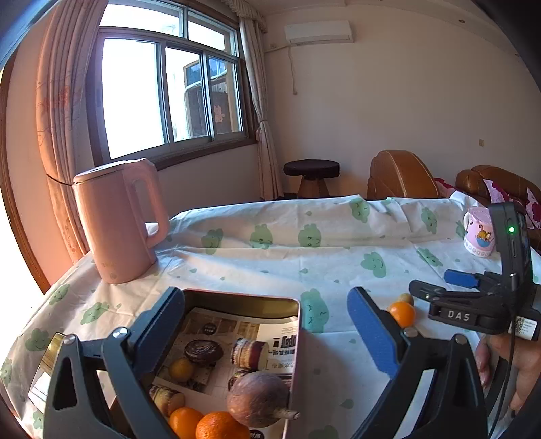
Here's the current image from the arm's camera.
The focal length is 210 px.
Input: What's the camera depth reading for the brown round fruit at (x=256, y=398)?
Output: 0.11 m
Input: Can you tell how far the tabletop at (x=304, y=256) is from the camera?
Output: 0.36 m
Input: What's the depth of the point at (x=327, y=249) in this frame?
Output: 0.36 m
Input: Please compute the straight-line distance between the point at (x=331, y=137) and the brown round fruit at (x=256, y=398).
Output: 2.54 m
Input: Find the distance between the point at (x=331, y=137) and the camera.
Output: 2.18 m
Input: Estimate how far from the lens the point at (x=350, y=141) is.
Output: 2.11 m
